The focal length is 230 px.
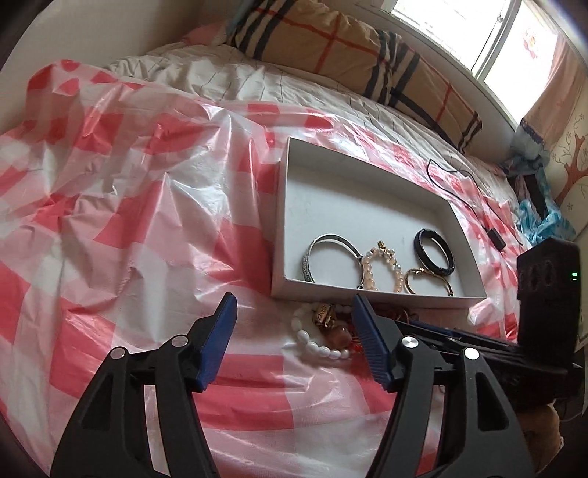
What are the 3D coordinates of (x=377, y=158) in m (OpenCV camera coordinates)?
(0.167, -0.159, 0.403)

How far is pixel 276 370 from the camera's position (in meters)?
0.13

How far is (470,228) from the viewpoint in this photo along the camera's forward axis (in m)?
0.35

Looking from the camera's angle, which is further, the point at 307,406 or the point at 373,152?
the point at 373,152

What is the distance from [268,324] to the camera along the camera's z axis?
151mm

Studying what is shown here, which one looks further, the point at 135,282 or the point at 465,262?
the point at 465,262

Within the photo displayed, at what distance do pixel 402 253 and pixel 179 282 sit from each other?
0.24 meters

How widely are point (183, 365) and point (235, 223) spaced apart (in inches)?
5.45

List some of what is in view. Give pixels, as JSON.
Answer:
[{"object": "white tray", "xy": [286, 220]}, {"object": "black cable", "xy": [495, 239]}]

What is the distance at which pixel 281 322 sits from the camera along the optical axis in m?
0.16

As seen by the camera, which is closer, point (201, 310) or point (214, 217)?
point (201, 310)

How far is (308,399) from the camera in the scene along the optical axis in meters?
0.12

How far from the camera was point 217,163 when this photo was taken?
0.20 meters

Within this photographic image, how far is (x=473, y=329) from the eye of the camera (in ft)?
0.71

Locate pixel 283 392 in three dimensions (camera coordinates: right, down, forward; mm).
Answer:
(-6, 96, 119)

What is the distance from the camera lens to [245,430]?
8.5 centimetres

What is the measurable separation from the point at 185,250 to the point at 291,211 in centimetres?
11.3

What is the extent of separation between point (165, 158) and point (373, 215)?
0.796 feet
